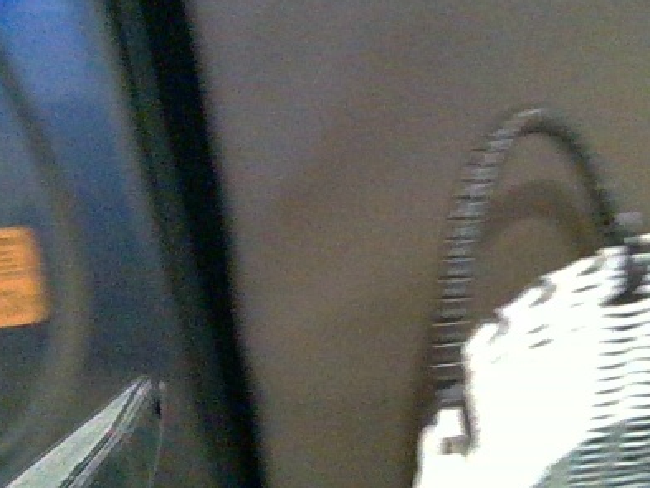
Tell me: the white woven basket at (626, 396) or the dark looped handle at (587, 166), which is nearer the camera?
the dark looped handle
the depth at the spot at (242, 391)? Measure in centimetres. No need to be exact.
approx. 43 cm
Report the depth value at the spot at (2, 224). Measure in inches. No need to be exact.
approx. 13 in
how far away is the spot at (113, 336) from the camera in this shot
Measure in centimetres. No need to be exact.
approx. 37 cm
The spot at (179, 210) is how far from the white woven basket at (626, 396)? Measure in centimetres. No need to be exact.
approx. 26 cm
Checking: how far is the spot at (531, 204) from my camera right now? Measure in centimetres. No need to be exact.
approx. 33 cm
